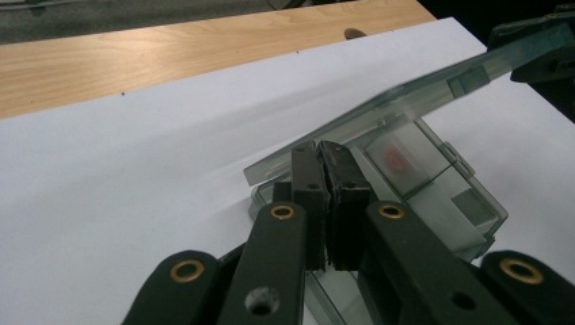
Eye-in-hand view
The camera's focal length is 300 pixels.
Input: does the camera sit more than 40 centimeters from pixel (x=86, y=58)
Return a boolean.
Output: false
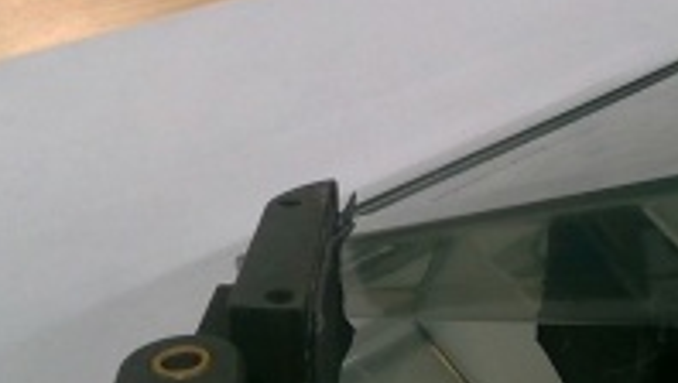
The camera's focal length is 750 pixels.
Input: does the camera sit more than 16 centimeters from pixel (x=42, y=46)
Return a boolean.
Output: true
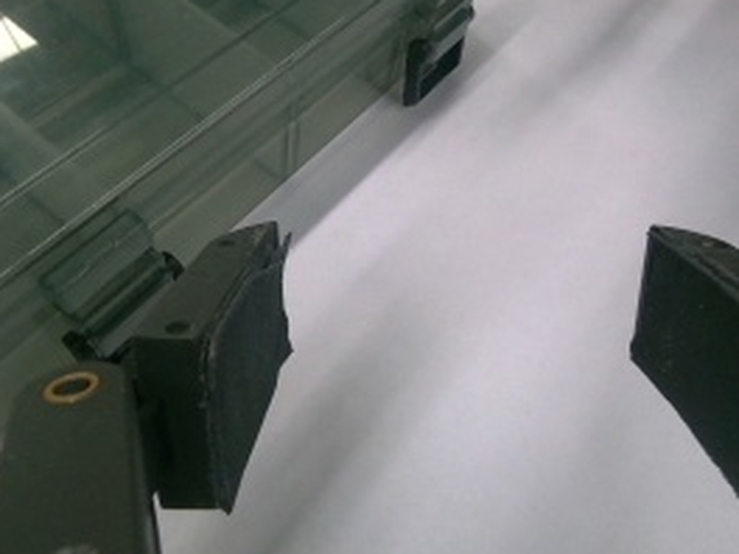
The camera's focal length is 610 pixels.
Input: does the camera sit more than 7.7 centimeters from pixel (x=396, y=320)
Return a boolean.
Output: true
